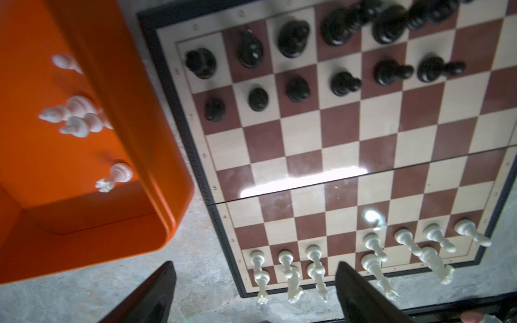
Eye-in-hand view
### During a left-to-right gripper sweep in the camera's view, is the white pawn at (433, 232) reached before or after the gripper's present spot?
after

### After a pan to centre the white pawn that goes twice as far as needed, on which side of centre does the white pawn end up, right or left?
left

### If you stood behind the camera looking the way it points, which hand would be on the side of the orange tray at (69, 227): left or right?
left

